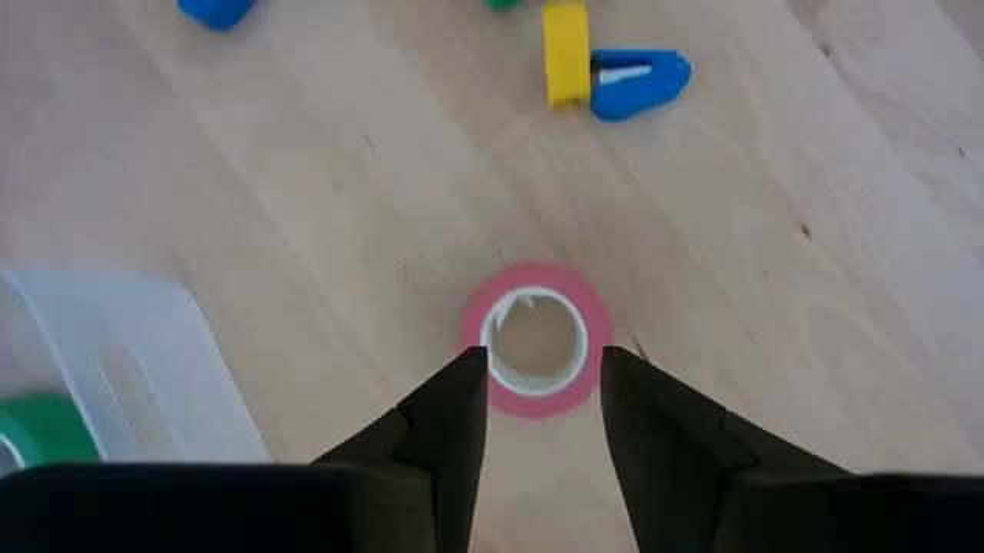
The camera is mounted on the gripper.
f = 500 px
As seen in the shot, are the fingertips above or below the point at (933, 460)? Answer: Above.
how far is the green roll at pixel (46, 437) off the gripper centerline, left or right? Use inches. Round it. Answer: Left 8 inches.
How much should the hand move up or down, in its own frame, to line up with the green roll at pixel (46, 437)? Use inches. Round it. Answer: Down 3 inches.
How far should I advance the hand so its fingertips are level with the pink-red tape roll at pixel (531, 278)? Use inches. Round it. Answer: 4 inches.
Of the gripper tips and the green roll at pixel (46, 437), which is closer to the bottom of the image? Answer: The green roll at pixel (46, 437).
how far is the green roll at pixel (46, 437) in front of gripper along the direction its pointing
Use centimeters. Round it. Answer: 8 centimeters.
